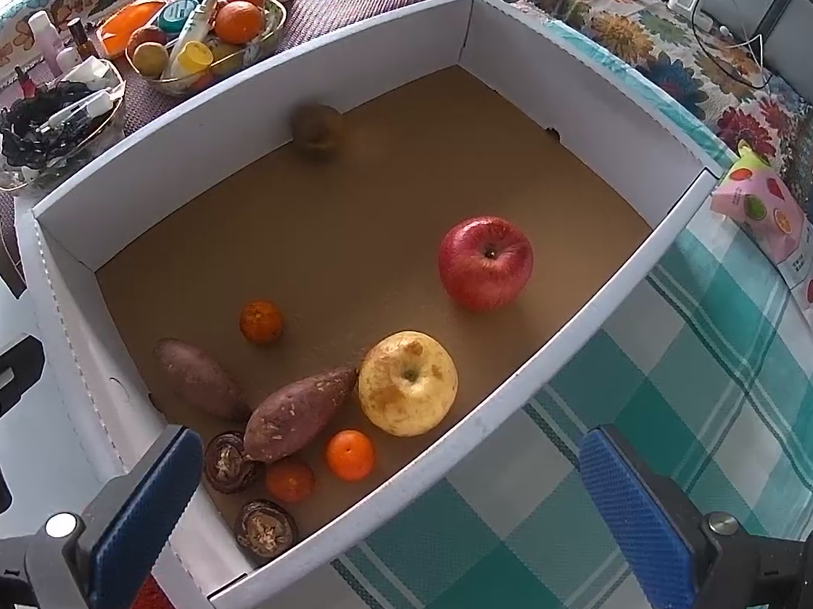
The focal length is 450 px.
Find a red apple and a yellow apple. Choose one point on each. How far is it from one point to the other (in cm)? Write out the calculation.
Red apple: at (485, 263), depth ≈ 29.7 cm
Yellow apple: at (407, 391), depth ≈ 26.3 cm
Gap across the image ≈ 9.6 cm
Depth gap = 29.7 − 26.3 = 3.4 cm
Total distance = √(gap across the image² + depth gap²) = √(9.6² + 3.4²) = 10.2 cm
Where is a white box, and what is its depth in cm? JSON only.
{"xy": [592, 322], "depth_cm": 23.5}
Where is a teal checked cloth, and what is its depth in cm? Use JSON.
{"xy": [670, 427], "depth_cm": 30.8}
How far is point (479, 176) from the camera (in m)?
0.394
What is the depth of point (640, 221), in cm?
38.3
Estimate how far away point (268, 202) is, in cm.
37.4
